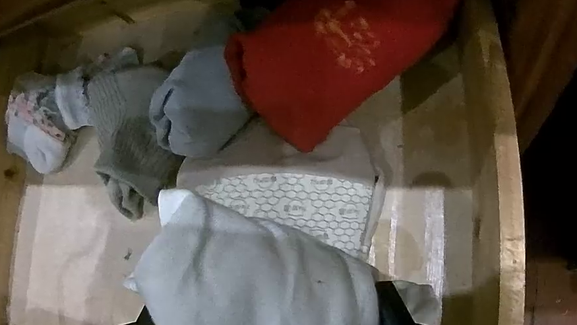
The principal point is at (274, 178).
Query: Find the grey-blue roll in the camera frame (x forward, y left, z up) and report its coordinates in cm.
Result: 20.3, 3.8, 3.6
